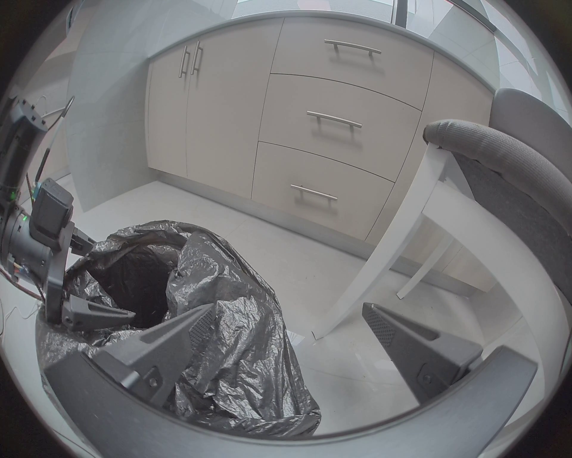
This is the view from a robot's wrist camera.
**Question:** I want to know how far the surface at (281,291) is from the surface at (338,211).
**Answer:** 31.1 cm

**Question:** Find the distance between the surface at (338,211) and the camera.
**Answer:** 49.8 cm

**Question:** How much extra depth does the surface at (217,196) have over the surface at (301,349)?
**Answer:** 42.3 cm

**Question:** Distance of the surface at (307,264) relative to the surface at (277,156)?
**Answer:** 37.7 cm

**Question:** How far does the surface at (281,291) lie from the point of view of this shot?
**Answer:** 42.0 cm

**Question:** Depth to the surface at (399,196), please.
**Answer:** 40.3 cm

